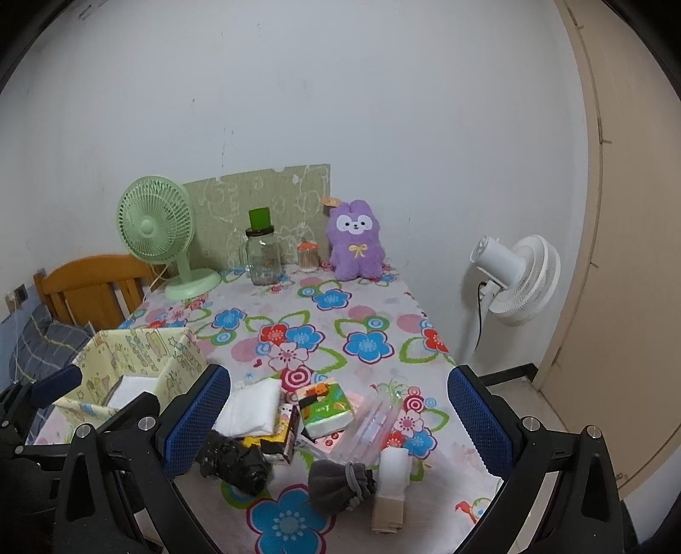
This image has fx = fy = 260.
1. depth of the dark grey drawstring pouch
7.2 in
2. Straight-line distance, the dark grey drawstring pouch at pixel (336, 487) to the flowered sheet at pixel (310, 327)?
12.0 in
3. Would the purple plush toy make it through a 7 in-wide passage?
yes
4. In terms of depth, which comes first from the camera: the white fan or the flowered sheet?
the flowered sheet
